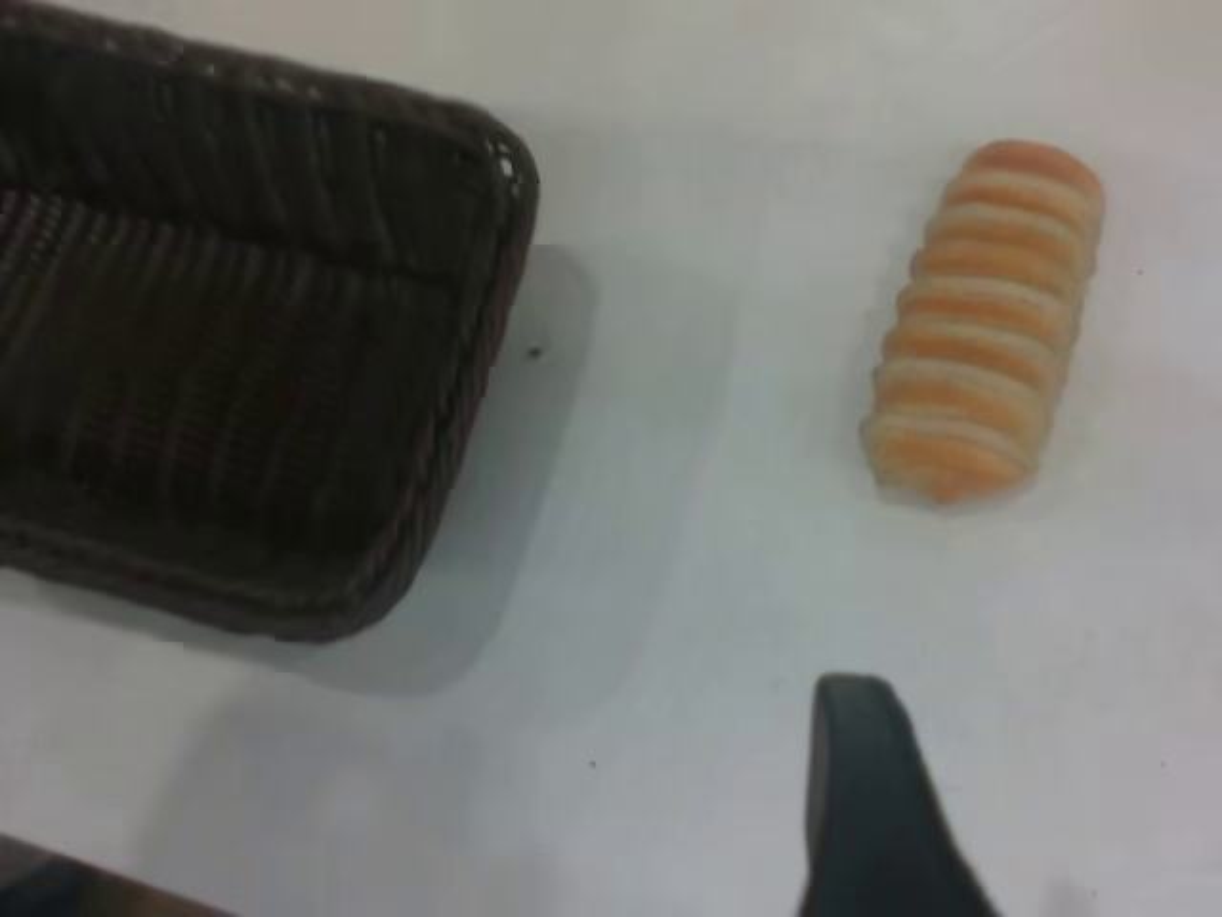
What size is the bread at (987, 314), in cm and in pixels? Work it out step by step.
True size ≈ 14.2 cm
Edge pixels: (933, 497), (1038, 146)
Size in pixels = √((1038 - 933)² + (497 - 146)²) = 366 px
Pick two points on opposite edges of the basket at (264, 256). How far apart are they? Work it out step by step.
True size ≈ 19.9 cm
Edge pixels: (152, 603), (278, 62)
Size in pixels = √((278 - 152)² + (603 - 62)²) = 555 px
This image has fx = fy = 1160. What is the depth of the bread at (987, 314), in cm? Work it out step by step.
Depth = focal length · true size / size in pixels = 1160 · 14.2 / 366 = 45.0 cm
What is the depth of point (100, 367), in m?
0.51
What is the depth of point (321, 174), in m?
0.46
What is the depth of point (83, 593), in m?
0.49
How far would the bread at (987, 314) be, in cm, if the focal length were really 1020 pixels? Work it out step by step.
Depth = focal length · true size / size in pixels = 1020 · 14.2 / 366 = 39.6 cm
